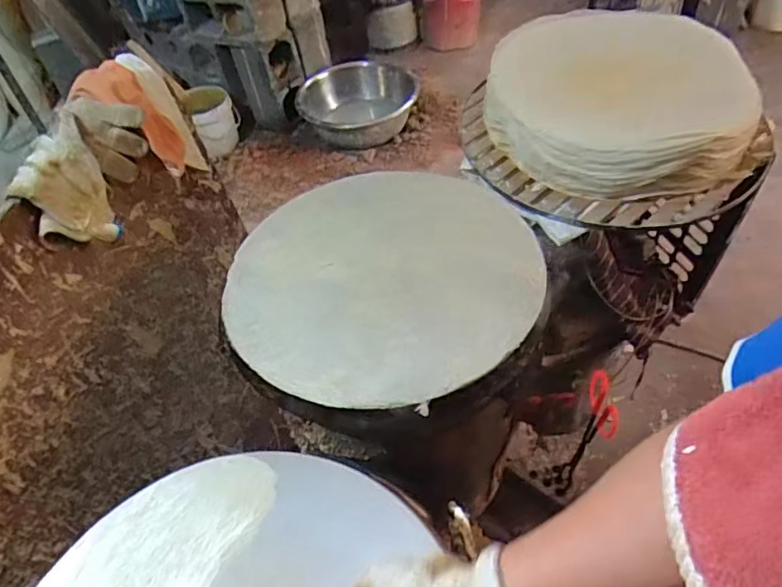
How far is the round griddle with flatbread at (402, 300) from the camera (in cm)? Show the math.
Opposite edges: (221, 300), (546, 300)
True size ≈ 40.1 cm
Size in the image = 546 - 221 = 325 px
Focal length ≈ 570 px
Distance from the camera = focal length · true size / size in the image = 570 · 40.1 / 325 = 70.3 cm
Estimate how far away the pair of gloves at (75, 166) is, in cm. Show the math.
Opposite edges: (82, 97), (82, 242)
True size ≈ 18.1 cm
Size in the image = 242 - 97 = 145 px
Distance from the camera = focal length · true size / size in the image = 570 · 18.1 / 145 = 71.2 cm
